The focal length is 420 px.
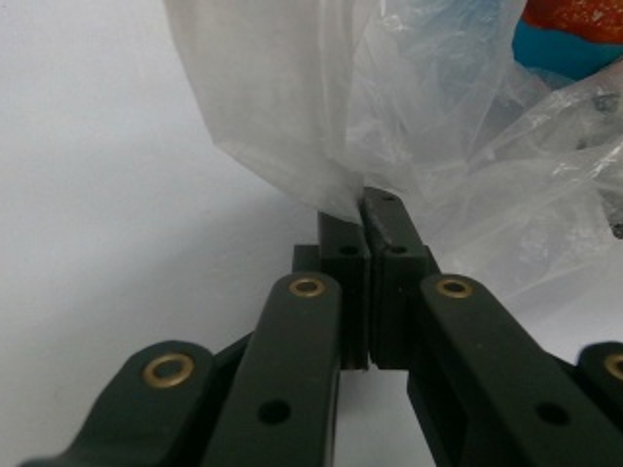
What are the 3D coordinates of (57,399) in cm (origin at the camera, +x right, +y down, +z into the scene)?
(-5.6, 3.7, 9.4)

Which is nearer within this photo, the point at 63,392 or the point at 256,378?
the point at 256,378

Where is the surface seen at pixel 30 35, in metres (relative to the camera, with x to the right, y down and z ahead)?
(-0.091, -0.064, 0.139)

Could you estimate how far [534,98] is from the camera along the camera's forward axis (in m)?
0.134

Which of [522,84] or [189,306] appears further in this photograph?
[522,84]

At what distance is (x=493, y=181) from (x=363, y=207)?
0.042 m

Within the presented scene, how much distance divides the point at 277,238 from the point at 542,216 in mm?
74

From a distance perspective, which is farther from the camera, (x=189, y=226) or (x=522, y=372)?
(x=189, y=226)

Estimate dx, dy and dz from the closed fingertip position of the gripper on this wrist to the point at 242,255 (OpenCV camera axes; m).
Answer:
(-0.032, 0.004, 0.003)

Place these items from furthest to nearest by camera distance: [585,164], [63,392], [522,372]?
[585,164] → [63,392] → [522,372]

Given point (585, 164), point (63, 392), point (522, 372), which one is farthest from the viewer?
point (585, 164)

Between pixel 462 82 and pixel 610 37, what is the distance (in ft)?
0.146

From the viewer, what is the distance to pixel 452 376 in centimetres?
6.1

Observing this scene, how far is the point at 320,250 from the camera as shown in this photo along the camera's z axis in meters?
0.086

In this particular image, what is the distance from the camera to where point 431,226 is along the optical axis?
11.6cm

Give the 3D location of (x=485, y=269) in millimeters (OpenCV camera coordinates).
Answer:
(48, 10, 114)

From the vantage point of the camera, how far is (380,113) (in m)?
0.123

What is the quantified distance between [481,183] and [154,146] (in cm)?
9.5

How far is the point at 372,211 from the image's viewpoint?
98mm

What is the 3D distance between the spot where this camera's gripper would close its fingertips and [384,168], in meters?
0.022

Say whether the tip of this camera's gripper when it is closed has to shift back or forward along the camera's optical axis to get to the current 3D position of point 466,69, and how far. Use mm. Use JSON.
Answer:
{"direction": "forward", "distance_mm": 23}

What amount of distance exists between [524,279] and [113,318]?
0.107m

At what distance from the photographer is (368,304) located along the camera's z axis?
0.284ft

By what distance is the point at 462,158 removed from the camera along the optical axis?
12.2cm

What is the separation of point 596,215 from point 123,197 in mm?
133

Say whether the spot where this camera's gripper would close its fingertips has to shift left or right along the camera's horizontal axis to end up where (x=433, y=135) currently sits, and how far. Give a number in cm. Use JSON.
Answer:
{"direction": "right", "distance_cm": 2.2}

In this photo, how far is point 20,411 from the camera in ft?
0.304
